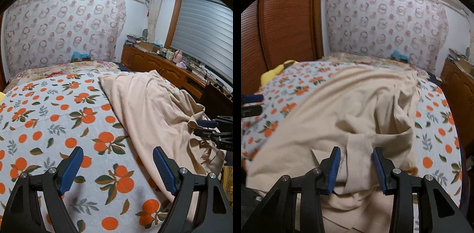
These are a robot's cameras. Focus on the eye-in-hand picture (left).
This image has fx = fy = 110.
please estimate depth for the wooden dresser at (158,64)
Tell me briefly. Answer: Estimated at 1.431 meters.
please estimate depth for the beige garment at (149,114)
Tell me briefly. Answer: Estimated at 0.233 meters.
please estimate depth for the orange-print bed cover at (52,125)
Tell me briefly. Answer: Estimated at 0.188 meters.
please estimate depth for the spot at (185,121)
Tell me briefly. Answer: Estimated at 0.243 meters.
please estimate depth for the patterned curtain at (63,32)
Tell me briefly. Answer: Estimated at 1.320 meters.
